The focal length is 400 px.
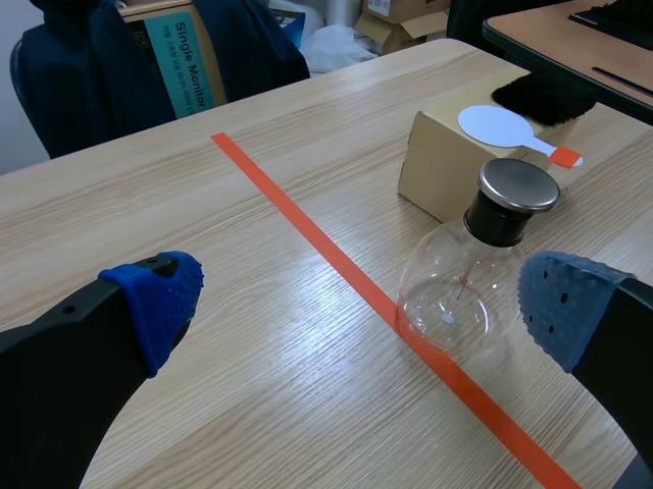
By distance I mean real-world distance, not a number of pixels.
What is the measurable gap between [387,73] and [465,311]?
1.548ft

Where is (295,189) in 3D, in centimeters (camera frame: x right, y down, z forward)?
(-3.9, -7.1, 45.3)

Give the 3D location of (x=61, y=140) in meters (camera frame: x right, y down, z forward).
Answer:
(-0.391, -0.165, 0.578)

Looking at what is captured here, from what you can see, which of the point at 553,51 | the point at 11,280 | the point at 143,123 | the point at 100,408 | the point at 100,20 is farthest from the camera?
the point at 553,51

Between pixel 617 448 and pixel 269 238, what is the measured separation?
0.332 m

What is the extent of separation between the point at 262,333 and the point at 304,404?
7.0 centimetres

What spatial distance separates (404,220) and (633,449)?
26.6cm

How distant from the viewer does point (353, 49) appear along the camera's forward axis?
5.792 feet

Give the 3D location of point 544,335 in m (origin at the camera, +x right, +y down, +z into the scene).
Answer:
(0.055, 0.021, 0.102)

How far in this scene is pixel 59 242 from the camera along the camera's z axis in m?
0.391

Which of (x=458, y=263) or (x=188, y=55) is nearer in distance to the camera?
(x=458, y=263)

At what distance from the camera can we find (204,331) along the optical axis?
336mm

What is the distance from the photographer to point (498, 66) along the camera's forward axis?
66.6 cm

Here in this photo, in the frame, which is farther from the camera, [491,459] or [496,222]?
[491,459]

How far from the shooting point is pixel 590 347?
0.088m

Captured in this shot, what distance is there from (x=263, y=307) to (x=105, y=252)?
169 millimetres

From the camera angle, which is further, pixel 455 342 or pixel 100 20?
pixel 100 20

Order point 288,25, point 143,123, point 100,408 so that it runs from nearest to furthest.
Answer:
point 100,408, point 143,123, point 288,25

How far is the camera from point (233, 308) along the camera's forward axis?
352 millimetres

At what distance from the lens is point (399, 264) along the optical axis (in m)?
0.390

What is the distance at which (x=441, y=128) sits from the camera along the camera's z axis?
0.372m

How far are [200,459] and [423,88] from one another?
56.9 centimetres

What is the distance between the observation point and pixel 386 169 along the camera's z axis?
482mm
